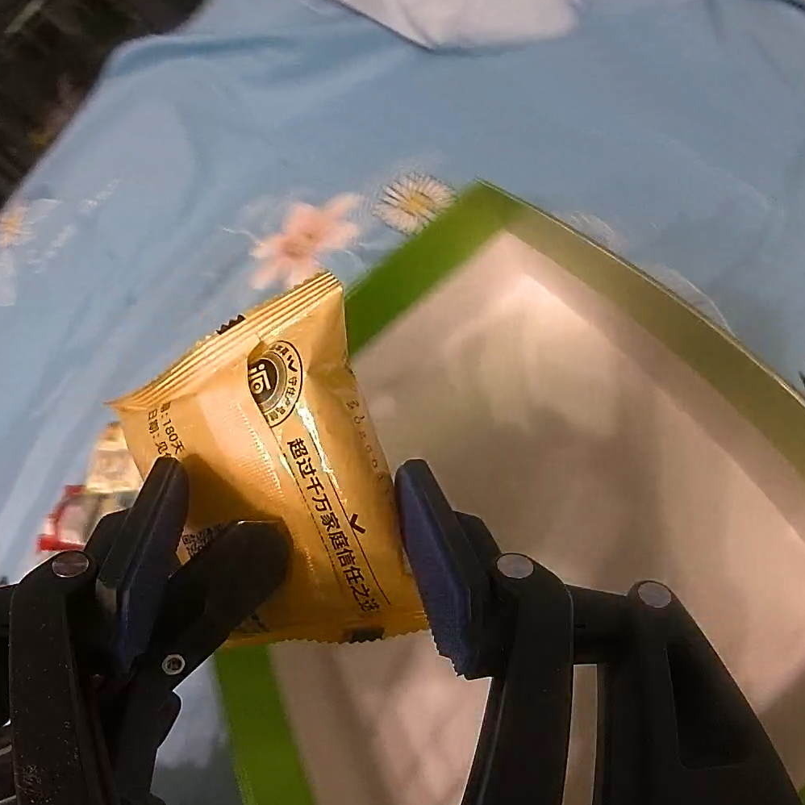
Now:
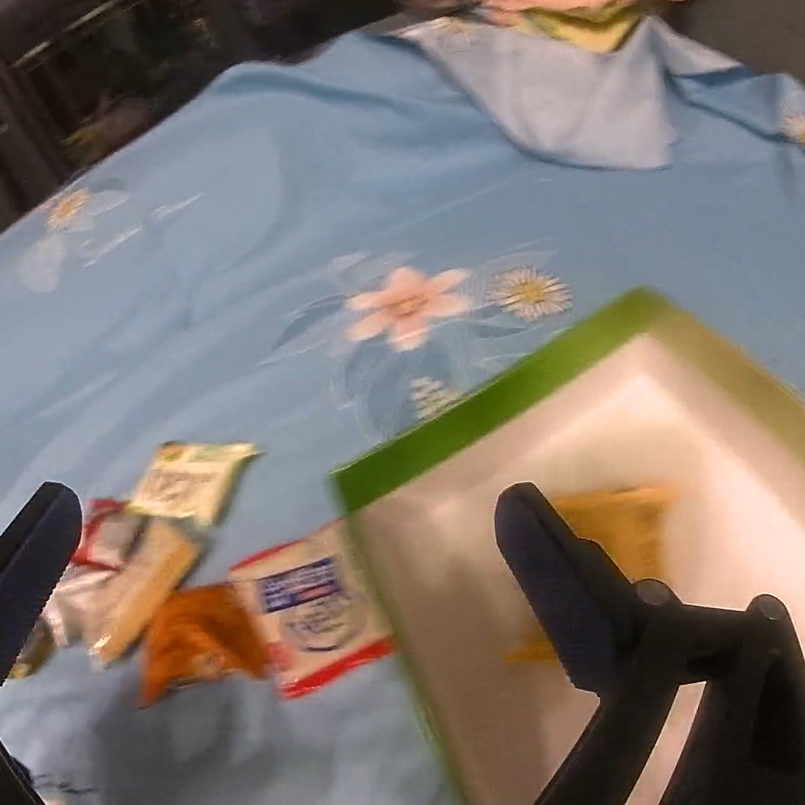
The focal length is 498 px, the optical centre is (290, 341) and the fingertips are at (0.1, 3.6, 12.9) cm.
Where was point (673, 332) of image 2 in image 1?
[530, 229]
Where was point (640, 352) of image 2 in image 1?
[509, 253]
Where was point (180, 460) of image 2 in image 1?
[117, 439]
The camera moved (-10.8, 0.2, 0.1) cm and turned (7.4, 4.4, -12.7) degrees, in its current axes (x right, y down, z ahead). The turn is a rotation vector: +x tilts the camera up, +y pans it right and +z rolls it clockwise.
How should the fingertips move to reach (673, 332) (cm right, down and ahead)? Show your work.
Same point in image 1: (530, 229)
Lens distortion: too large to triangulate
Depth by eye ≈ 20.7 cm
Right of the camera ≈ 20.3 cm
Down from the camera ≈ -0.5 cm
From the fingertips = (right, down, depth) − fingertips = (20.3, -0.5, 20.7) − (0.1, 3.6, 12.9) = (20.2, -4.1, 7.8) cm
Between the fingers? no
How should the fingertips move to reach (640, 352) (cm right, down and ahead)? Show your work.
Same point in image 1: (509, 253)
Lens distortion: too large to triangulate
Depth by eye ≈ 24.1 cm
Right of the camera ≈ 20.6 cm
Down from the camera ≈ 0.6 cm
From the fingertips = (right, down, depth) − fingertips = (20.6, 0.6, 24.1) − (0.1, 3.6, 12.9) = (20.5, -3.0, 11.2) cm
Between the fingers? no
